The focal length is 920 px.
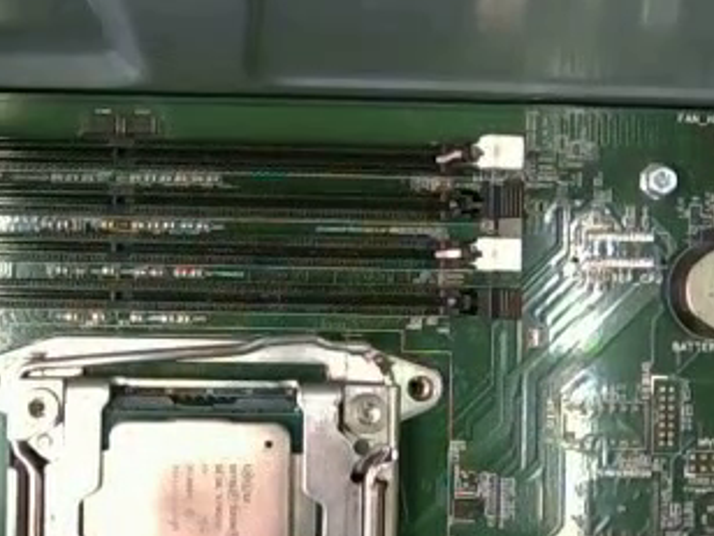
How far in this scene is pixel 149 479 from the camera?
18.9 cm

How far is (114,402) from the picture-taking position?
0.631ft

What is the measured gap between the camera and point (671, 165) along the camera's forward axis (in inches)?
8.37

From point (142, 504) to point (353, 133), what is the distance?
0.091 metres

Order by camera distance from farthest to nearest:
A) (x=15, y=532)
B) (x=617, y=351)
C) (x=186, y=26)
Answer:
(x=617, y=351) → (x=15, y=532) → (x=186, y=26)

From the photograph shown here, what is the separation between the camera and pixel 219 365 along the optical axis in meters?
0.197

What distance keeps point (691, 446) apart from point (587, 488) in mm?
25

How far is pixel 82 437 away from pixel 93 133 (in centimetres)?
6.5

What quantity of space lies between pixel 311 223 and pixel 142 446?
60mm

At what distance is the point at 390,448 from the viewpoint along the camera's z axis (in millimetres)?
197

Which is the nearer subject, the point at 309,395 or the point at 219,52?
the point at 219,52

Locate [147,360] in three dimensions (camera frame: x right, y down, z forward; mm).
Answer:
(-45, 20, 192)

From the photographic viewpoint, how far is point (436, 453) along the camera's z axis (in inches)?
8.04

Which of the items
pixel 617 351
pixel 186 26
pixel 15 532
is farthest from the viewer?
pixel 617 351

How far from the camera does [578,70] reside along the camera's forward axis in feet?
0.619

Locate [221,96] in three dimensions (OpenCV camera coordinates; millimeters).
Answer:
(-30, -38, 200)

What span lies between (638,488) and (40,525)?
0.429ft

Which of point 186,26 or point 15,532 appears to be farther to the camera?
point 15,532

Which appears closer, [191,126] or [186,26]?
[186,26]

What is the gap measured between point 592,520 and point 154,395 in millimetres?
100

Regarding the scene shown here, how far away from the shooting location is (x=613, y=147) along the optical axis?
0.692 ft

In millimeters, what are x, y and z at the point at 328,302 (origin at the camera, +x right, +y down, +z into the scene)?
(-7, 8, 200)

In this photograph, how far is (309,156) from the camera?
7.81 inches
